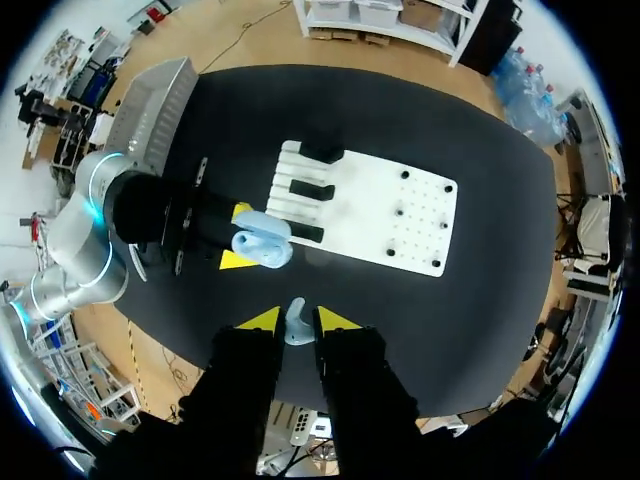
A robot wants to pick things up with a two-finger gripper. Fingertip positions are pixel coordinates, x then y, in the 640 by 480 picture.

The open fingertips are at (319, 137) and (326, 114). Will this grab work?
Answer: No

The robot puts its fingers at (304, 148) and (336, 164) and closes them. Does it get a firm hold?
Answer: No

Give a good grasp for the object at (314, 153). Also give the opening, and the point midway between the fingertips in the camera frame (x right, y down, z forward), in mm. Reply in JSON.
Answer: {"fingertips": [[318, 169], [325, 143]], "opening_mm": 45, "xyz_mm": [22, -116, 303]}

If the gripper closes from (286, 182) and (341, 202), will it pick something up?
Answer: Yes

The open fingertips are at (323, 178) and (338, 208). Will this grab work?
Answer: Yes

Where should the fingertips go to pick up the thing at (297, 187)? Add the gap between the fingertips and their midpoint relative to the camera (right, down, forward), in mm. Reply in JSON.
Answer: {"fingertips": [[289, 176], [339, 208]], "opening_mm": 88, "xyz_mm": [10, -61, 305]}

